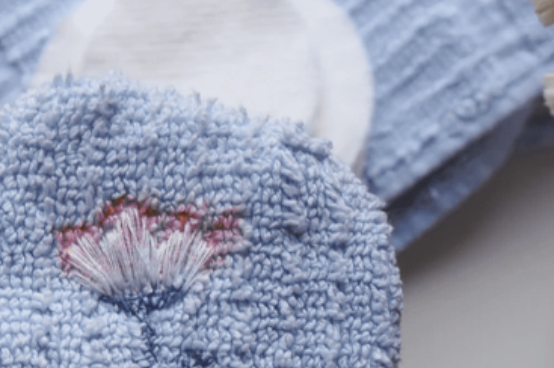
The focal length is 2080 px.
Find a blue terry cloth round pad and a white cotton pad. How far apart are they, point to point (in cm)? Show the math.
Blue terry cloth round pad: at (148, 326), depth ≈ 34.9 cm
White cotton pad: at (228, 42), depth ≈ 42.6 cm
Gap across the image ≈ 6.5 cm
Depth gap = 42.6 - 34.9 = 7.7 cm
Distance = √(gap across the image² + depth gap²) = √(6.5² + 7.7²) = 10.1 cm
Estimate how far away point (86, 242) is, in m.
0.349
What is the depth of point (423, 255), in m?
0.450
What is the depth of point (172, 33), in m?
0.427
